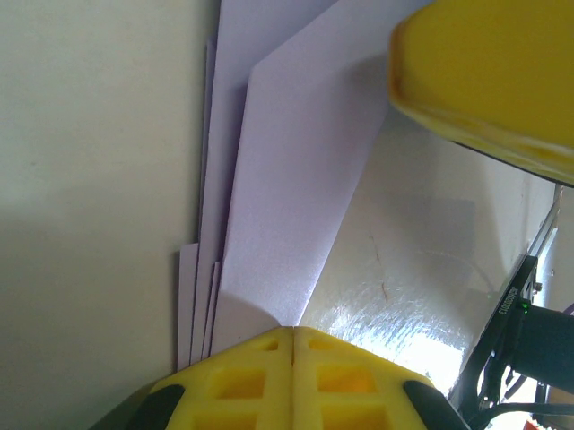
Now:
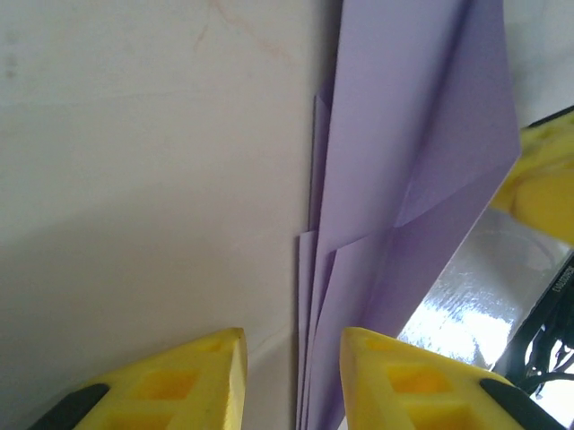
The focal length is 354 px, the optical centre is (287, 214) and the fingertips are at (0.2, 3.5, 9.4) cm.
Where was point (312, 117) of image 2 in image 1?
[202, 78]
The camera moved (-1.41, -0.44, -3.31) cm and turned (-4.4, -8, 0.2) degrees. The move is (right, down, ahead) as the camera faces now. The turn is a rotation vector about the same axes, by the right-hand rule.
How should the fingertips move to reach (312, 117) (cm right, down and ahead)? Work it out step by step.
Match in image 1: (202, 78)
Lens distortion: small
With the camera's turn undone = (202, 78) rotated by (4.4, 8, -0.2) degrees = (250, 50)
Shift in y = 50 - 117 = -67 px
Pixels from centre = 50 - 214 = -164 px
Depth = (focal length × move down - pixels from centre × move ahead) / shift = (354 × (-0.44) - (-164) × (-3.31)) / (-67) = (-155.76 - 542.84) / (-67) = -698.6 / (-67) = 10.4 cm
Right of the camera = (x - centre x) × depth / focal length = (312 - 287) × 10.4 / 354 = 0.7 cm
Down from the camera = (y - centre y) × depth / focal length = (117 - 214) × 10.4 / 354 = -2.8 cm
From the fingertips = (right, down, depth) - fingertips = (0.7, -2.8, 10.4) - (0.2, 3.5, 9.4) = (0.5, -6.3, 1.0) cm
Would the fingertips close on that exact spot? no
